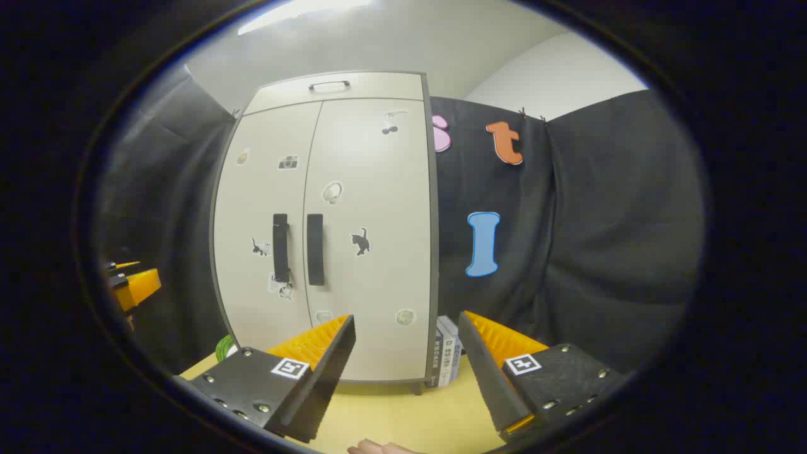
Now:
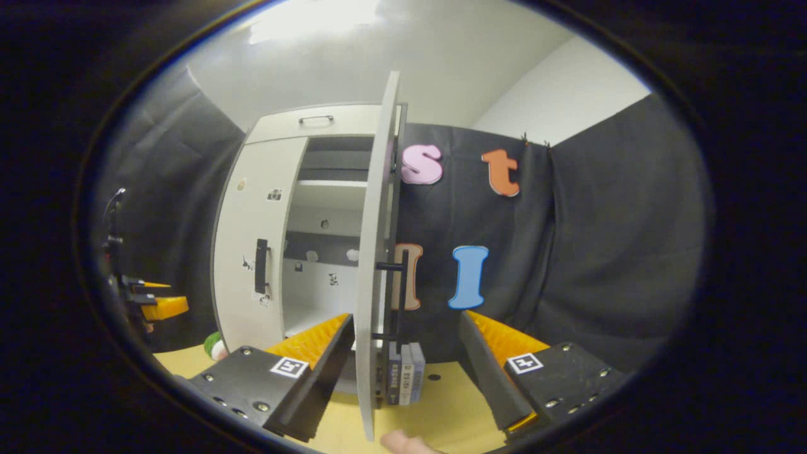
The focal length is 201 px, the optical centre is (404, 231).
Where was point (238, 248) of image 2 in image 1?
[255, 214]
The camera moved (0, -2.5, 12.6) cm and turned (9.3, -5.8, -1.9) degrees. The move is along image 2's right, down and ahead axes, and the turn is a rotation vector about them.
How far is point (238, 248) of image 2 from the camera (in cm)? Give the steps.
Same point in image 1: (255, 214)
Lens distortion: too large to triangulate
Estimated depth ≈ 25.9 cm
